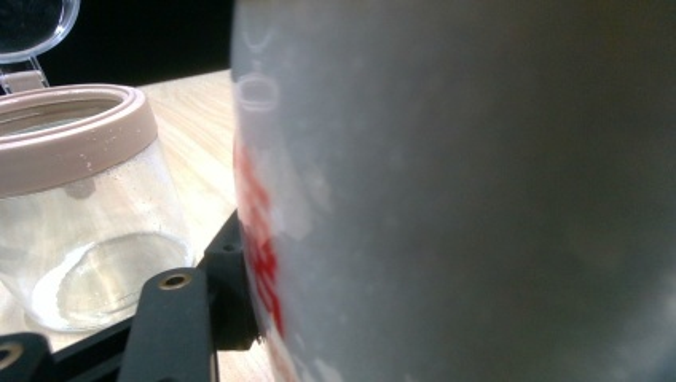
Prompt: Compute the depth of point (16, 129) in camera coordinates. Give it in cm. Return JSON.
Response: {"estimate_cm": 15.8}

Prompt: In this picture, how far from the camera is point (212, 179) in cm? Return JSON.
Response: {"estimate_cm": 27.4}

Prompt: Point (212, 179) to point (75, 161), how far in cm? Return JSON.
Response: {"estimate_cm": 15.4}

